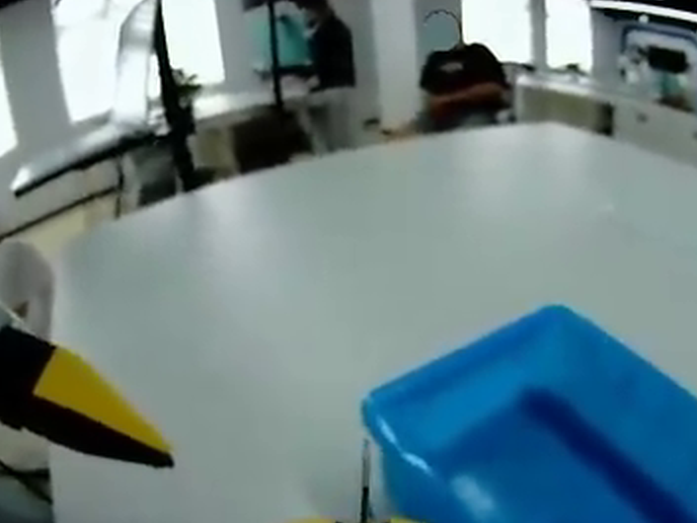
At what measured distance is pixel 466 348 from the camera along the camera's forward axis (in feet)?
0.58

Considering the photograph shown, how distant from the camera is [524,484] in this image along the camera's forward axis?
160 millimetres

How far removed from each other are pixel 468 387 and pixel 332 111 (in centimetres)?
213.7

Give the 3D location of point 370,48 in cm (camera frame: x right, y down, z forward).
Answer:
(20.1, -214.3, 378.8)

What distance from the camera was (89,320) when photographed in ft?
1.05

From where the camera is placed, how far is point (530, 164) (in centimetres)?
62.6

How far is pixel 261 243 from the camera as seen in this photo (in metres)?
0.42

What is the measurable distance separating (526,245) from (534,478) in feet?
0.85

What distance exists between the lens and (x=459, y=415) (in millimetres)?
183

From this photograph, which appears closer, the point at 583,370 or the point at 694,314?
the point at 583,370

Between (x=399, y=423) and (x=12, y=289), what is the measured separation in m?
0.90

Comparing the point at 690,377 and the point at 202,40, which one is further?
the point at 202,40

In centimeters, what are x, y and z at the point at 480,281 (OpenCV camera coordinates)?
(10.6, 1.4, 32.3)

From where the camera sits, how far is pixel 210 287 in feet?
1.15

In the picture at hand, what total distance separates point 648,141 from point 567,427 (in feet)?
8.31

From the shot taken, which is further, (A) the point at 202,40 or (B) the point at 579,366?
(A) the point at 202,40

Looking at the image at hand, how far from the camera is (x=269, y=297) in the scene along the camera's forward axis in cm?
32.7
